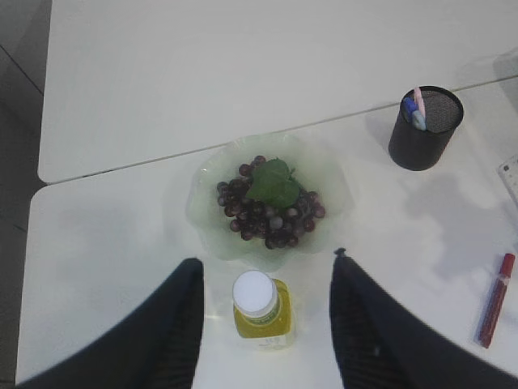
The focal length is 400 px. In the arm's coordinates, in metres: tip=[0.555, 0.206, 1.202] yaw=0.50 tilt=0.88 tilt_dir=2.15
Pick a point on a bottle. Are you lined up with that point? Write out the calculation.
Bottle: at (259, 308)
Going straight down, the gripper lands at: (295, 376)
Error right in the picture ≈ -0.026 m
Error up in the picture ≈ 0.043 m
Picture right, in the arm's axes = (cos(yaw), sin(yaw)) = (cos(0.50), sin(0.50)) = (0.878, 0.479)
Picture up, in the arm's axes = (-sin(yaw), cos(yaw)) = (-0.479, 0.878)
Move = error right · picture right + error up · picture up = -0.026 · (0.878, 0.479) + 0.043 · (-0.479, 0.878) = (-0.043, 0.025) m
Target = tip + move = (0.555, 0.206) + (-0.043, 0.025) = (0.512, 0.231) m
Length of the move = √((-0.043)² + 0.025²) = 0.050 m
Lined up (within 0.02 m)? 0.050 ≥ 0.02, so no
